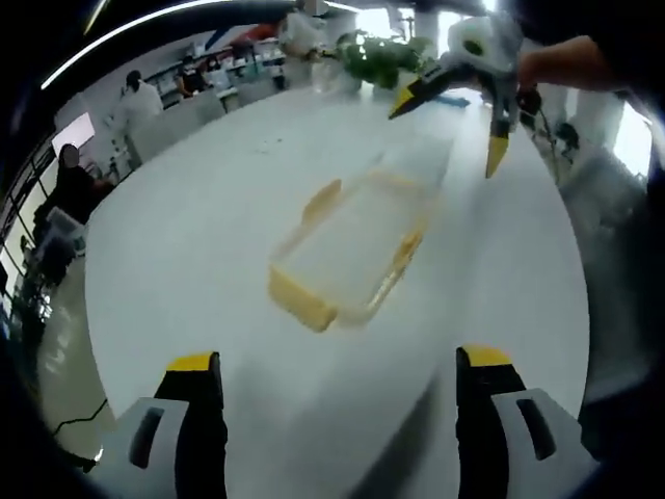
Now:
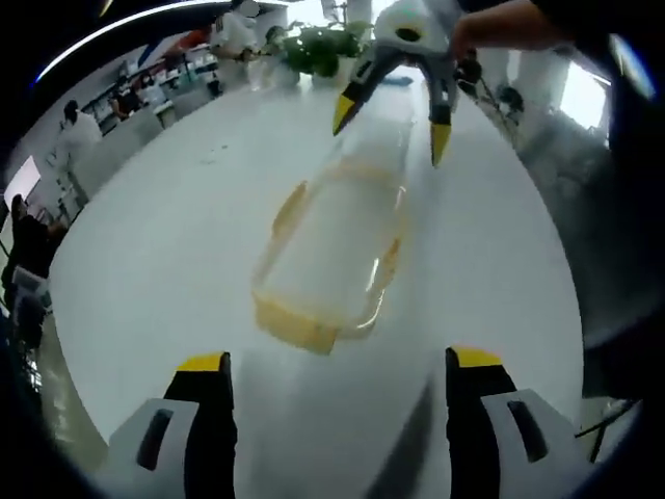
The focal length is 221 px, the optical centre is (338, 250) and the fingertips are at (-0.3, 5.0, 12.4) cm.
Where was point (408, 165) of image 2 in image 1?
[444, 183]
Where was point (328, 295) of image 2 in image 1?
[338, 280]
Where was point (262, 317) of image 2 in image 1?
[274, 289]
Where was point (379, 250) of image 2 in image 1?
[395, 250]
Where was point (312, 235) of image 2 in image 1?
[337, 227]
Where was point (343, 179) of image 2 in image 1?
[379, 184]
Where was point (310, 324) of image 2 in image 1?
[314, 301]
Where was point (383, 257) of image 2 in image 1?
[395, 255]
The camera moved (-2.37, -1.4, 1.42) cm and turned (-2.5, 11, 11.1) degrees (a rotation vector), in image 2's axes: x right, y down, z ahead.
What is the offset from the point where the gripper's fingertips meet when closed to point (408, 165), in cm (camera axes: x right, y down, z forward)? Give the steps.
Same point in image 1: (444, 183)
Lens distortion: too large to triangulate
Depth by eye ≈ 28.0 cm
Right of the camera ≈ 9.7 cm
Down from the camera ≈ -11.7 cm
Offset = (right, down, depth) - fingertips = (9.7, -11.7, 28.0) - (-0.3, 5.0, 12.4) = (10.0, -16.7, 15.6) cm
Between the fingers? no
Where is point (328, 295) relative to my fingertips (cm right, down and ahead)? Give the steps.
Same point in image 1: (338, 280)
Lens distortion: small
Corrected for the turn = (338, 280) rotated by (2.5, -11, -11.1) degrees = (300, 274)
Parallax in x = 300 - 328 = -28 px
Pixels from centre = 300 - 338 = -38 px
Depth = (focal length × move right - pixels from centre × move ahead) / parallax = (221 × (-2.37) - (-38) × 1.42) / (-28) = (-523.77 - (-53.96)) / (-28) = -469.81 / (-28) = 16.8 cm
Right of the camera = (x - centre x) × depth / focal length = (328 - 338) × 16.8 / 221 = -0.8 cm
Down from the camera = (y - centre y) × depth / focal length = (295 - 250) × 16.8 / 221 = 3.4 cm
Offset = (right, down, depth) - fingertips = (-0.8, 3.4, 16.8) - (-0.3, 5.0, 12.4) = (-0.5, -1.6, 4.4) cm
Between the fingers? no
